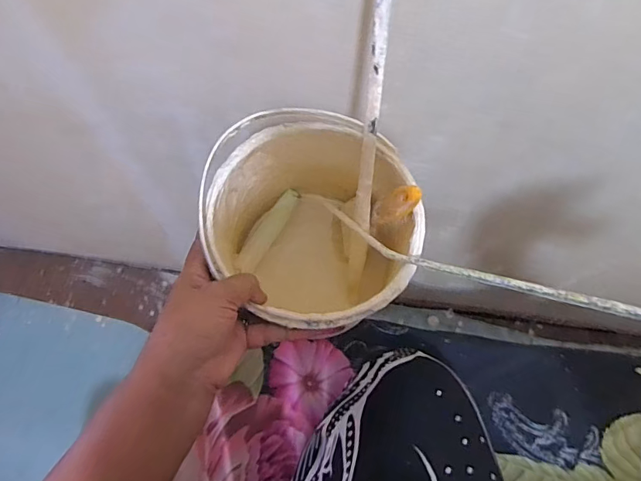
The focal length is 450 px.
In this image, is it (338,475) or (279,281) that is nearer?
(338,475)

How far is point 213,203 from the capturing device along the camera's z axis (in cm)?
37.1

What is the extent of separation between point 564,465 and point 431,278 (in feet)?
1.67

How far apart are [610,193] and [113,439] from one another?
0.69 meters

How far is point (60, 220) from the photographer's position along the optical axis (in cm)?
108.1

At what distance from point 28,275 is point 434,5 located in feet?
3.81

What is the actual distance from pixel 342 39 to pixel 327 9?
0.03 m

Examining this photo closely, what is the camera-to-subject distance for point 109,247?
1106 millimetres

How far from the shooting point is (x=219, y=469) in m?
0.52

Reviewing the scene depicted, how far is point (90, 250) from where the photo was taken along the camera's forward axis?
114.1 centimetres

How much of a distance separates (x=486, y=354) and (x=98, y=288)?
0.96 metres

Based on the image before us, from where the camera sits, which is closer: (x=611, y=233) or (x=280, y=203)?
(x=280, y=203)

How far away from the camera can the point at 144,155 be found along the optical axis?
2.385 feet

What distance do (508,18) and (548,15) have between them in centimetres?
3.5

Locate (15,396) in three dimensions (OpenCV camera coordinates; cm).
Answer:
(-71.6, 36.3, 104.7)

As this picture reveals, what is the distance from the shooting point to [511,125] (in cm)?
55.8

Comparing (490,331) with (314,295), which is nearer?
(314,295)

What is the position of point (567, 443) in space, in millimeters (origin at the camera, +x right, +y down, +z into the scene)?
(278, 228, 527)

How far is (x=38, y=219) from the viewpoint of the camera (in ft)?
3.58

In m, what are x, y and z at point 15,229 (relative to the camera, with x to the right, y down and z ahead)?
(-0.781, -0.030, 1.122)

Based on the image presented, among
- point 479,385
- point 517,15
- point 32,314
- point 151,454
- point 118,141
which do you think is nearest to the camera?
point 151,454

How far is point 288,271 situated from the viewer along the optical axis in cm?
50.6

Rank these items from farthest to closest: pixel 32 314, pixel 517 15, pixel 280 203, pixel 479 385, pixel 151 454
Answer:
1. pixel 32 314
2. pixel 479 385
3. pixel 280 203
4. pixel 517 15
5. pixel 151 454
